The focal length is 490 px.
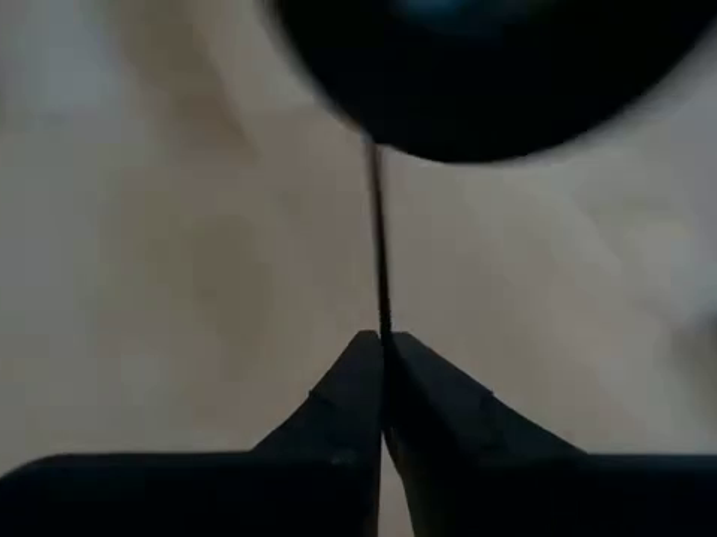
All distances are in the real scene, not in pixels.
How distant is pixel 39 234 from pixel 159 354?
7.3cm

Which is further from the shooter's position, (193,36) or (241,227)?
(193,36)

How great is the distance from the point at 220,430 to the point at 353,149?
13.2 centimetres

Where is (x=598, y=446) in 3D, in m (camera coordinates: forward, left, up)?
(0.169, -0.083, -0.062)

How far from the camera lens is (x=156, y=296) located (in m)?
0.180

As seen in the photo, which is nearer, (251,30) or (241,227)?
(241,227)

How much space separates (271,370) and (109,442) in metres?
0.056

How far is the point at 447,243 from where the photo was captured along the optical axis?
20.3 centimetres

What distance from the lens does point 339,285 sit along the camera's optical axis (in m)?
0.189

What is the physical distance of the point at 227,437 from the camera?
0.522 feet

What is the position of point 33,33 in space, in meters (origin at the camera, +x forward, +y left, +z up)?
(0.240, 0.165, 0.119)

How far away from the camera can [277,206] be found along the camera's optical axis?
204mm

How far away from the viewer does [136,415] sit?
0.160 metres

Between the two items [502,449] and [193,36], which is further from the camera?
[193,36]

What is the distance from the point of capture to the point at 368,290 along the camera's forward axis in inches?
7.46

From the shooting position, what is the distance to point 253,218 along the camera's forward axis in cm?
20.0

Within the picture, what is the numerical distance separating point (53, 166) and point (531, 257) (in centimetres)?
20.6

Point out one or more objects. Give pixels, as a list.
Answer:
- thin wire (378, 255)
